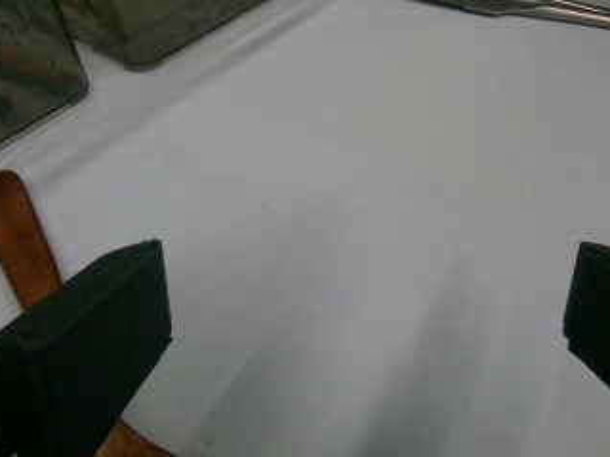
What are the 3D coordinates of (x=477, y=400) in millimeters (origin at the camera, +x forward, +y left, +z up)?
(125, -54, -54)

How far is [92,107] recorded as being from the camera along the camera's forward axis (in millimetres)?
194

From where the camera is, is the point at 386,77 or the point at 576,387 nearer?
the point at 576,387

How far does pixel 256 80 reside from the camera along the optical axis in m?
0.21

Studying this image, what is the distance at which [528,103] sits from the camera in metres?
0.22

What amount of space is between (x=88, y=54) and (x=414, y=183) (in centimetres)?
17.7

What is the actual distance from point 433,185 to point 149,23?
0.15m

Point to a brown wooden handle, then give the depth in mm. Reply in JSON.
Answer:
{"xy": [16, 237], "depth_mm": 144}

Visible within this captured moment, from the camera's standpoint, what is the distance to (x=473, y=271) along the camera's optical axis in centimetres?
15.3

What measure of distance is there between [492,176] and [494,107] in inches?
2.14

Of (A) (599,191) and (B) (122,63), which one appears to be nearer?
(A) (599,191)

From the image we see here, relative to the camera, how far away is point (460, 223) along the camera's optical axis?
0.17m

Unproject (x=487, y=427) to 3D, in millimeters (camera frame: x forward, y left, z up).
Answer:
(120, -55, -60)

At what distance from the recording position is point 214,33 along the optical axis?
238mm

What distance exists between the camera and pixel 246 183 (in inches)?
6.79

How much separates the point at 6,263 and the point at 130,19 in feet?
0.40

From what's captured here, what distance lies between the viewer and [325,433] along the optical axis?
0.386ft

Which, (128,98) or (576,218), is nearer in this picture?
(576,218)
